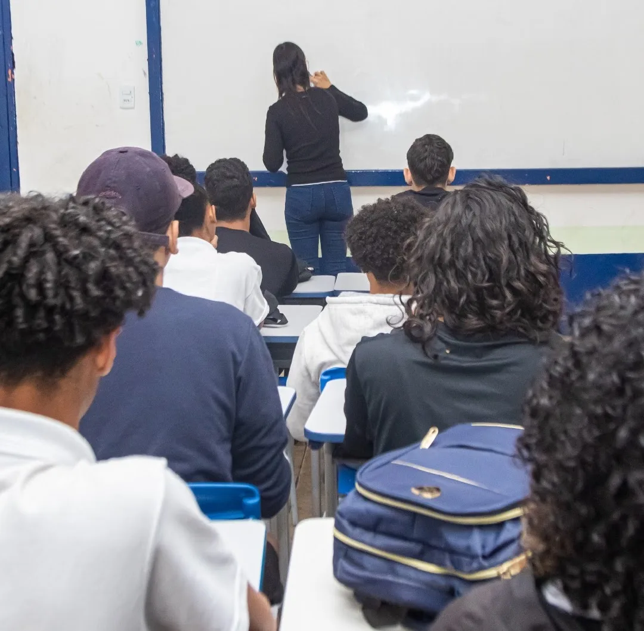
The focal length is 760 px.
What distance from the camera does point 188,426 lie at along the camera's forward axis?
128cm

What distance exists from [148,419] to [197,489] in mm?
162

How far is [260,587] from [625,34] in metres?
4.16

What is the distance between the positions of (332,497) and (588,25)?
3508 millimetres

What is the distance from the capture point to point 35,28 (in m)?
4.48

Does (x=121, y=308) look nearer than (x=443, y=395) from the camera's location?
Yes

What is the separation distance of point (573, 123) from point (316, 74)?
1494 mm

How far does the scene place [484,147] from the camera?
14.5ft

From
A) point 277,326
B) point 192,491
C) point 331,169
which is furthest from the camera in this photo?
point 331,169

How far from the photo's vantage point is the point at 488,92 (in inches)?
171

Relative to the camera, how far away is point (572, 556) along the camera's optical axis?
542 mm

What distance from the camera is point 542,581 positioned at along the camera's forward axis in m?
0.58

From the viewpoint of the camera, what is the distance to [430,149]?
334 centimetres

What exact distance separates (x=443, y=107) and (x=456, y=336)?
10.8ft

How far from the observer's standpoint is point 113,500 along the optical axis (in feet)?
2.12

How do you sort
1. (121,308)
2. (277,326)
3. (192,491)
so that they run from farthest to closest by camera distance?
1. (277,326)
2. (192,491)
3. (121,308)

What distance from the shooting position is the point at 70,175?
4672mm

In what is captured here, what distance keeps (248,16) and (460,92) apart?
129 cm

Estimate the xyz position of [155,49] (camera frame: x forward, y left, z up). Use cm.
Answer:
(442, 96, 154)

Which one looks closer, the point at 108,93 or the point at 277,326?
the point at 277,326

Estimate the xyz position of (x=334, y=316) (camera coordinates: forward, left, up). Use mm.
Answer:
(1927, -31, -2)

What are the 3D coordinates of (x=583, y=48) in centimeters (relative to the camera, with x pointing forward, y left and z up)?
(427, -147, 150)

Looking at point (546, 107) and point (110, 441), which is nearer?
point (110, 441)
